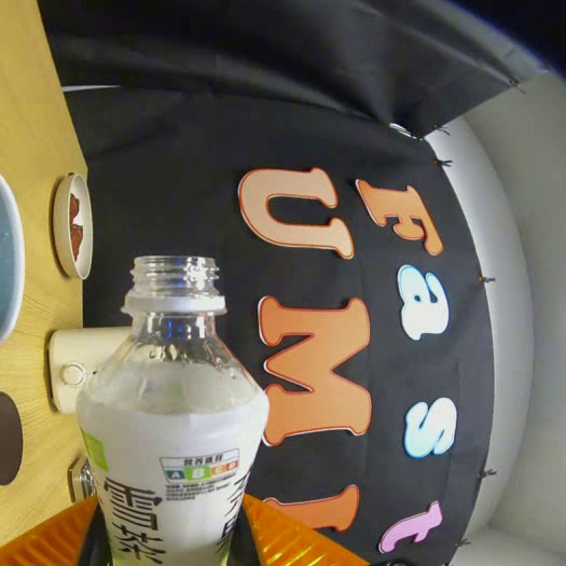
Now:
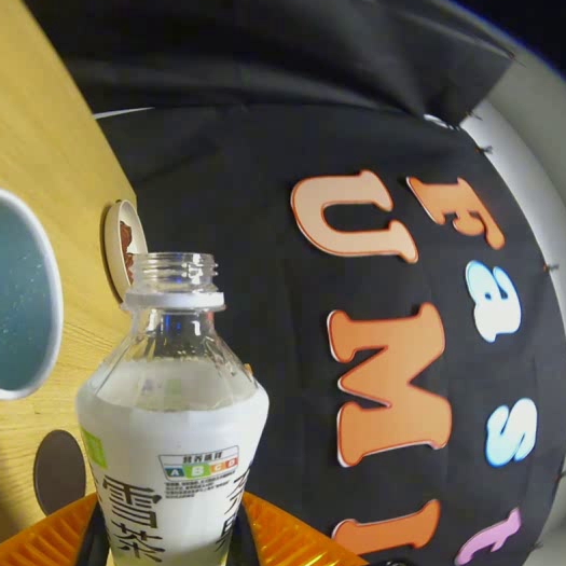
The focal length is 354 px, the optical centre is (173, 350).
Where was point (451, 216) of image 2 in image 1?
[393, 220]
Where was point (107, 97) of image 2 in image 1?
[75, 71]
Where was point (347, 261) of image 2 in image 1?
[284, 251]
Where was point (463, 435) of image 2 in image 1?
[381, 424]
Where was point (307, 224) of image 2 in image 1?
[250, 213]
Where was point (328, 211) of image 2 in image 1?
[272, 203]
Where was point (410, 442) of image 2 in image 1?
[330, 427]
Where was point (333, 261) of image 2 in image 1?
[270, 250]
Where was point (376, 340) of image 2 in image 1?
[304, 327]
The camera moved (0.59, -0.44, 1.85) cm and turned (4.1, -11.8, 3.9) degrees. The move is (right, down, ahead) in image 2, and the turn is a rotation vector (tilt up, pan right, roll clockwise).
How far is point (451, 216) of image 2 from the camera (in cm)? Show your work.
Match in image 1: (393, 220)
Lens distortion: too large to triangulate
Depth by eye ≈ 66.7 cm
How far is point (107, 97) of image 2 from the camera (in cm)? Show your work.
Match in image 1: (75, 71)
Lens distortion: too large to triangulate
Depth by eye ≈ 71.2 cm
